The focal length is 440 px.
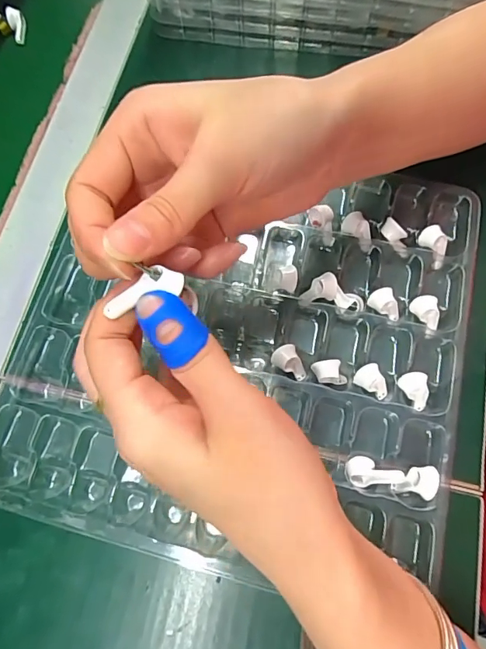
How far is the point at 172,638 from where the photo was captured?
23.4 centimetres

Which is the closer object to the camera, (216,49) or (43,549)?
(43,549)

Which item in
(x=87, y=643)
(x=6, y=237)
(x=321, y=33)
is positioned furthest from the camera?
(x=321, y=33)

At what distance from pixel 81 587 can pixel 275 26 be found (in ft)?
1.361

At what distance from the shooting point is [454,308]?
0.896 ft

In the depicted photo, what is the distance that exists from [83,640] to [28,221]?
0.267m

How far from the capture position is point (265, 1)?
0.328m

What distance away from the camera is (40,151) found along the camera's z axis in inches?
13.06

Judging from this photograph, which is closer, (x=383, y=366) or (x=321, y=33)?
(x=383, y=366)

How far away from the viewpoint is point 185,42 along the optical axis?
36.7 cm

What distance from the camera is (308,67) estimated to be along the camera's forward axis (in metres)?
0.372

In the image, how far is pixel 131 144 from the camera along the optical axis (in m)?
0.159

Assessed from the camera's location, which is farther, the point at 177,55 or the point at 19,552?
the point at 177,55

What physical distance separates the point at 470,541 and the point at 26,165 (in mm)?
390

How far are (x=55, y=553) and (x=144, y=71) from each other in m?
0.384

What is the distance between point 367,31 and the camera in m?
0.338

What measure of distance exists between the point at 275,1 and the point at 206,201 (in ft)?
0.876

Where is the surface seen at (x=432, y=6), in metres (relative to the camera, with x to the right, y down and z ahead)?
(0.136, -0.230, 0.315)

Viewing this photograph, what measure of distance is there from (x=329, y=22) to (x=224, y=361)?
316mm

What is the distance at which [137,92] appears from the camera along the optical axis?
16.3 centimetres

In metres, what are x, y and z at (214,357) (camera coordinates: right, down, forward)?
(-0.010, 0.011, 0.149)

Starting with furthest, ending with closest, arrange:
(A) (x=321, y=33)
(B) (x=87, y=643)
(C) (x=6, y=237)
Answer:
(A) (x=321, y=33)
(C) (x=6, y=237)
(B) (x=87, y=643)

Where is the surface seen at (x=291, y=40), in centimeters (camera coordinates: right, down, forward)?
(3.9, -23.3, 35.4)
